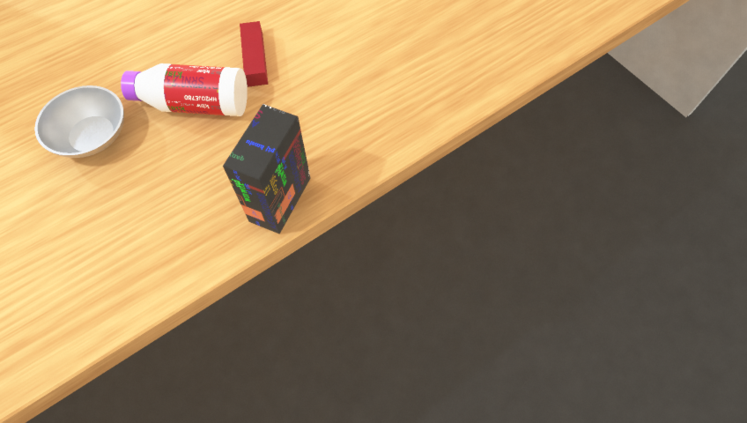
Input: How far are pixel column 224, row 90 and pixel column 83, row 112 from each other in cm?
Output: Approx. 15.9cm
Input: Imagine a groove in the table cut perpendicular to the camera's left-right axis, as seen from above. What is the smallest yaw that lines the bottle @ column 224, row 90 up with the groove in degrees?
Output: Approx. 86°
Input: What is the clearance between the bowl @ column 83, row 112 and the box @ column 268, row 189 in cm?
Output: Approx. 15.5cm
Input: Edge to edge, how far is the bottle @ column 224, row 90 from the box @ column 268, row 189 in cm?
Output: Approx. 6.9cm
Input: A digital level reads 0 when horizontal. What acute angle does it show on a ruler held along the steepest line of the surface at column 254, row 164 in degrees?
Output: Approx. 0°
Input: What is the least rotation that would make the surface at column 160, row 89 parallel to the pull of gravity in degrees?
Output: Approx. 47°
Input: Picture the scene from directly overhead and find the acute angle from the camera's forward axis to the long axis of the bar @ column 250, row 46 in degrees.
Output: Approx. 10°
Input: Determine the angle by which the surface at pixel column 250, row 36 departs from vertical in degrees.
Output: Approx. 90°
